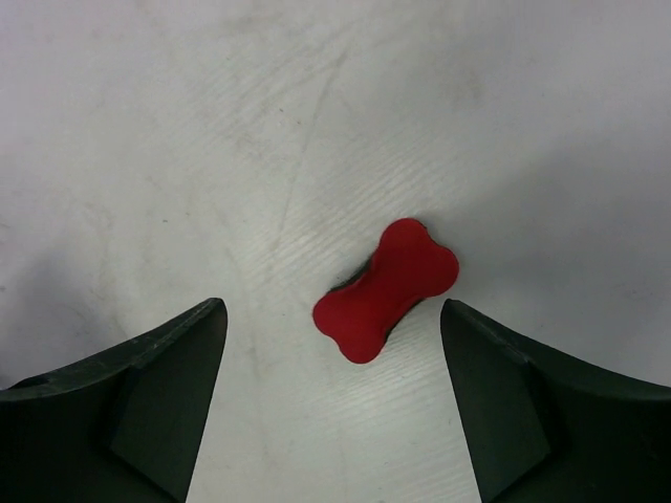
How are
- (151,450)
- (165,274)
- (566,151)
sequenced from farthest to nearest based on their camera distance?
1. (165,274)
2. (566,151)
3. (151,450)

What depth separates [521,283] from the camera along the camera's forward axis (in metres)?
0.191

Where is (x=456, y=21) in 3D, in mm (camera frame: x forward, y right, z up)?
(184, 55, 103)

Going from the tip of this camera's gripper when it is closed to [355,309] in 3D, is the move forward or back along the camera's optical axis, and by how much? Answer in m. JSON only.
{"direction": "forward", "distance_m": 0.046}

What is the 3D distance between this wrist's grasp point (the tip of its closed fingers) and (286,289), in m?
0.081

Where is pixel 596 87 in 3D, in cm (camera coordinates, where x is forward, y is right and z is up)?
(17.2, 11.1, 6.9)

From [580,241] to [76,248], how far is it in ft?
0.953

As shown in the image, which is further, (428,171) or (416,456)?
(416,456)

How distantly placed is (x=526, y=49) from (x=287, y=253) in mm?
148

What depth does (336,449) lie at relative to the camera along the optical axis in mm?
230

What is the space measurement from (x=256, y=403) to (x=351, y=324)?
0.294 feet

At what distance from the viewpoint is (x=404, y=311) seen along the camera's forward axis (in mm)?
196

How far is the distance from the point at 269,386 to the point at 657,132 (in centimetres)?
22.4

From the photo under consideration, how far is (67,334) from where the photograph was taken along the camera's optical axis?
0.914 ft

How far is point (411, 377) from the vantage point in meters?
0.213

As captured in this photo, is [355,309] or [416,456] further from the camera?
[416,456]

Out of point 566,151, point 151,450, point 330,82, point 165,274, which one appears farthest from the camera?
point 165,274

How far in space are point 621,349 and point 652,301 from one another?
0.025 m

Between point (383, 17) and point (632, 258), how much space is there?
0.513 feet

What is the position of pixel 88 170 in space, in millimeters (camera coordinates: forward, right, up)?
(256, -153, 50)

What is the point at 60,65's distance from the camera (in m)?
0.251

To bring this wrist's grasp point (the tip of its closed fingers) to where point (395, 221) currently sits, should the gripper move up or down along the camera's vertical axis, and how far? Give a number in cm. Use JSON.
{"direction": "up", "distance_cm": 3.2}

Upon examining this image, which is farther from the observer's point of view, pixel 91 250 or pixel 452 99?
pixel 91 250

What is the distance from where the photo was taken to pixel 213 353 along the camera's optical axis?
0.450 feet

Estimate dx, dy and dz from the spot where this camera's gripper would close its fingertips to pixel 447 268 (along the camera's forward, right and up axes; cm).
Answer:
(3.5, 5.4, 1.0)

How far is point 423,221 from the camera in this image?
201mm

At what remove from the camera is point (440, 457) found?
0.701 ft
